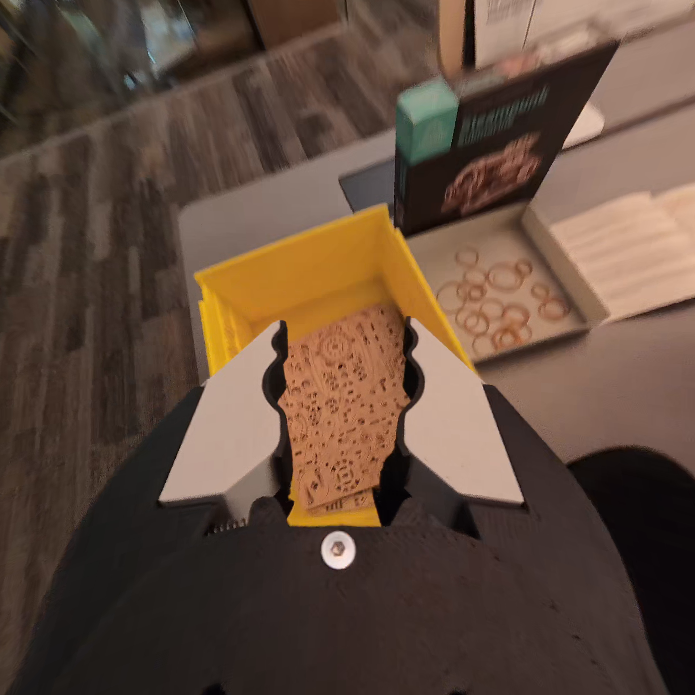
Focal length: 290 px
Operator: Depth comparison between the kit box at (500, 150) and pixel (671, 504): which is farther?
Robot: the kit box at (500, 150)
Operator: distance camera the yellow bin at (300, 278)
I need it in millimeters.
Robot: 348 mm
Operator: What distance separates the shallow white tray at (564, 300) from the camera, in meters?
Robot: 0.340 m
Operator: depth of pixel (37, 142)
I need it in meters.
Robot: 2.106 m
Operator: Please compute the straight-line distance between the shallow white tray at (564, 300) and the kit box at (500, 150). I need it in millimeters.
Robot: 181 mm
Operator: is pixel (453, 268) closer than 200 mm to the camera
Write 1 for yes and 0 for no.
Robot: 0
